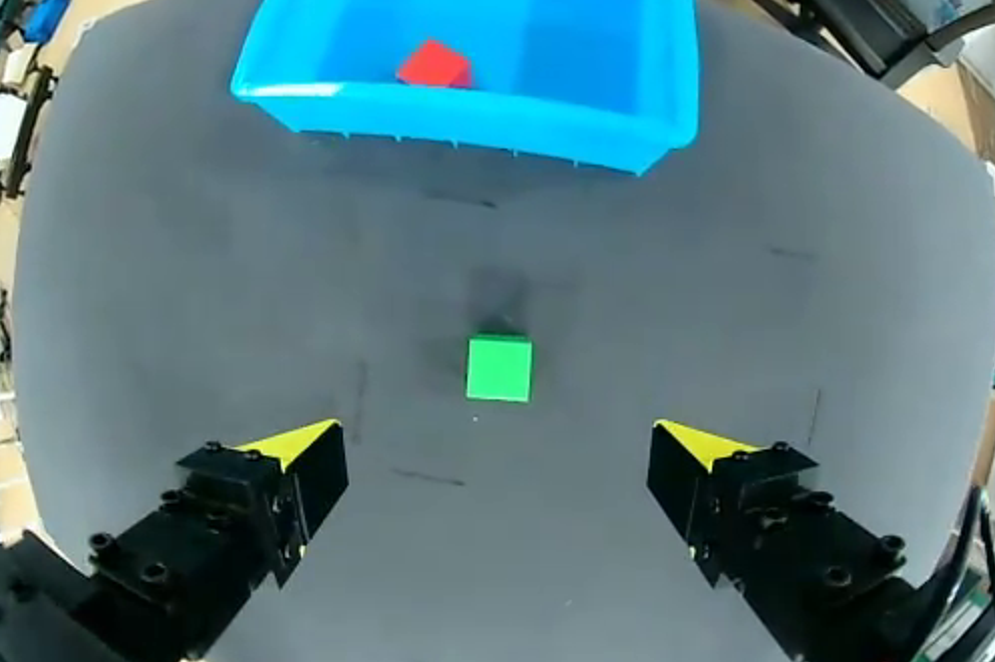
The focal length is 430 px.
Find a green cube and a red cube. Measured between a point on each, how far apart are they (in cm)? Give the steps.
Green cube: at (502, 368), depth ≈ 19.7 cm
Red cube: at (434, 65), depth ≈ 20.3 cm
Offset in the image plane ≈ 16.0 cm
Depth offset = 20.3 - 19.7 = 0.6 cm
Total distance = √(offset in the image plane² + depth offset²) = √(16.0² + 0.6²) = 16.0 cm
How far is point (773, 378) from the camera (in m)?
0.23
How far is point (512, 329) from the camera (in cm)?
22.6
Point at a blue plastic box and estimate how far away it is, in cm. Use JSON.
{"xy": [470, 131], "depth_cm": 20.4}
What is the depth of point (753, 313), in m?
0.23
